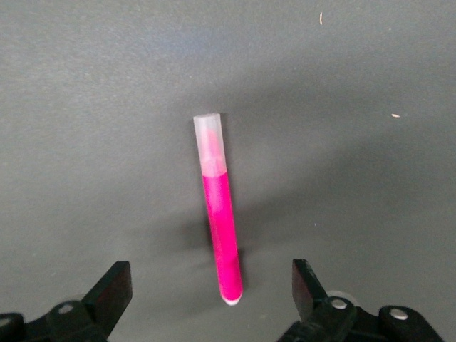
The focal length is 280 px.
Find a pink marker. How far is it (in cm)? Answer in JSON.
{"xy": [208, 126], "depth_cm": 16.3}
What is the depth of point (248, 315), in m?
0.217
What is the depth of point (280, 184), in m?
0.185
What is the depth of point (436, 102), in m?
0.173
